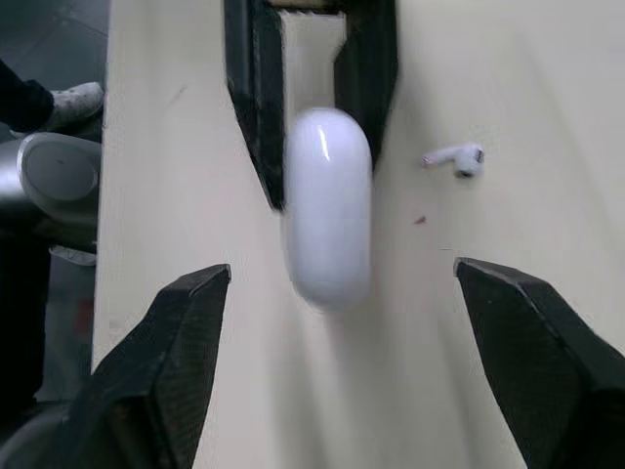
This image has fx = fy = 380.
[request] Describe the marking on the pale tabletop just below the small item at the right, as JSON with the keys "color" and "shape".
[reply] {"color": "red", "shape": "small speck"}
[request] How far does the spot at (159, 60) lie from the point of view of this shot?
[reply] 8.9 inches
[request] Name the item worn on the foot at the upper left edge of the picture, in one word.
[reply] shoe
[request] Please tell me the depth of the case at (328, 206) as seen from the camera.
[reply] 3.5 inches
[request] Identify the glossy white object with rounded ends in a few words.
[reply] a white earbud charging case
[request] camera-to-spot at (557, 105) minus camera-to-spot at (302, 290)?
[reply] 4.7 inches
